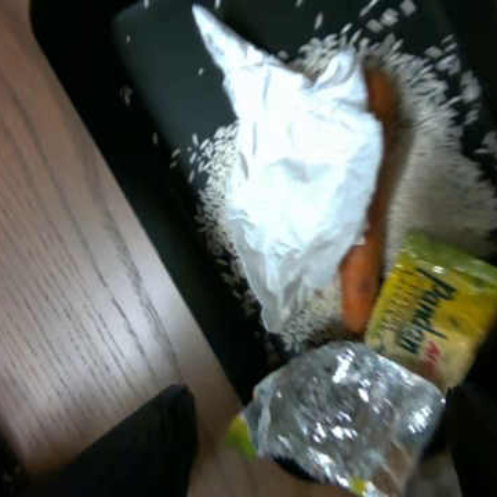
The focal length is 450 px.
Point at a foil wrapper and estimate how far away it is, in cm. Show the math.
Position in the image: (343, 413)
Edge pixels: (266, 377), (418, 456)
Size in pixels = sqrt((418 - 266)^2 + (456 - 377)^2) = 171 px
True size: about 8.0 cm
Depth = focal length * true size / size in pixels = 450 * 8.0 / 171 = 21.1 cm
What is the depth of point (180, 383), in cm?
26.0
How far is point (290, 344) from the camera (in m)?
0.252
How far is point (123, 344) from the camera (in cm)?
25.7
